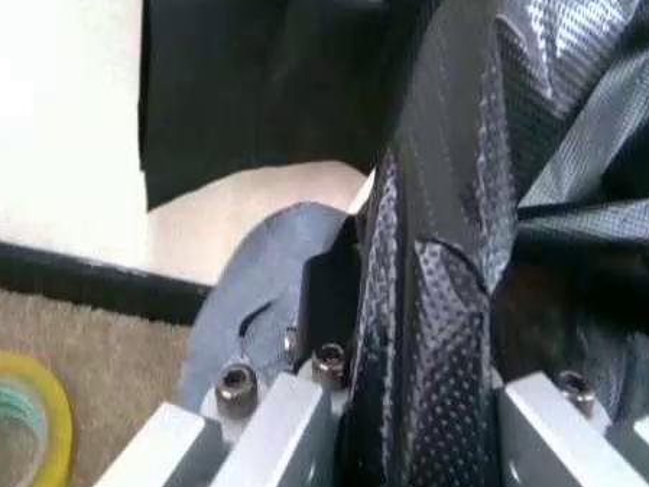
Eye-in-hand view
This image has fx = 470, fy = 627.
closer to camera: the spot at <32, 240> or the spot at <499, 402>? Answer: the spot at <499, 402>
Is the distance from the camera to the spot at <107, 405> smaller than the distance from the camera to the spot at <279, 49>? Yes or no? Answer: no
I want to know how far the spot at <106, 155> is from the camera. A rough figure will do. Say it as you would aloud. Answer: thirty-nine centimetres
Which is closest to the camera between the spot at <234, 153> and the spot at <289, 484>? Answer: the spot at <289, 484>
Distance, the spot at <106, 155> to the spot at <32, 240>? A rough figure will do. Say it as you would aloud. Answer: twelve centimetres
